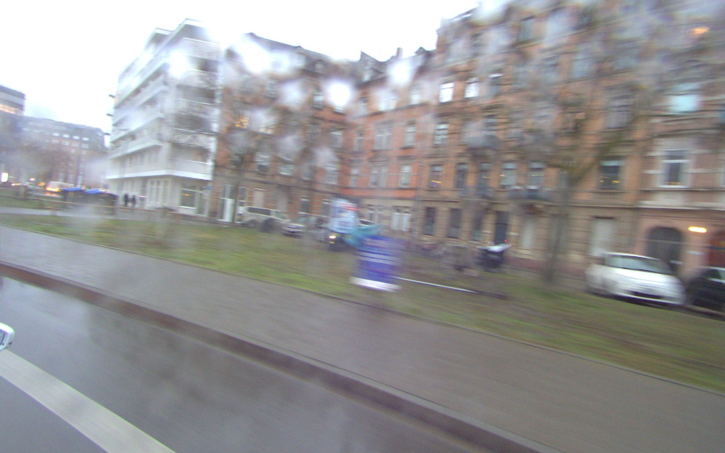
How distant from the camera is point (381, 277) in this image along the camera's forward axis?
20.4ft

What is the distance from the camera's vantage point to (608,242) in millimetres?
22346

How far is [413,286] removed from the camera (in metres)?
9.46

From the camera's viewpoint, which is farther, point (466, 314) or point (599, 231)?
point (599, 231)

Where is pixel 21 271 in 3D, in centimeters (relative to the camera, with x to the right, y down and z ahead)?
(-605, 60, 658)

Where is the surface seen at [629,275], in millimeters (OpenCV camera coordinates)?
(7703, 1084, 10820)

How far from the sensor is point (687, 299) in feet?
39.1

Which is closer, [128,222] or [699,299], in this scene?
[699,299]

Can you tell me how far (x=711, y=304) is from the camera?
1068 cm

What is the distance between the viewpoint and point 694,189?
19460 millimetres

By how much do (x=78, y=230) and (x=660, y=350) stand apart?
16.6m

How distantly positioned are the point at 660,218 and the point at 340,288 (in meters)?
21.0

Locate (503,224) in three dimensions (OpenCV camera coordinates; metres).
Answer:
(10.14, -0.82, 27.12)

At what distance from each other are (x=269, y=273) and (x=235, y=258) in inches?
87.6

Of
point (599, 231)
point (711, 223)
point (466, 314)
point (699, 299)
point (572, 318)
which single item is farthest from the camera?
point (599, 231)

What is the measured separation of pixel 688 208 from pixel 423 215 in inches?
685

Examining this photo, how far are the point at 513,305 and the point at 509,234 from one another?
19.6m

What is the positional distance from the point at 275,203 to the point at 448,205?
18021 mm

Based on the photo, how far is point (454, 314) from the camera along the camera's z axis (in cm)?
687

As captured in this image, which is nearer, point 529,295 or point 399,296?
point 399,296

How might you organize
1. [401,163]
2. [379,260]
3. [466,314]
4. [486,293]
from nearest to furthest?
[379,260] < [466,314] < [486,293] < [401,163]

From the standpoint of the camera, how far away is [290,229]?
22.6 meters

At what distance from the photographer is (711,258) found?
22.6 metres
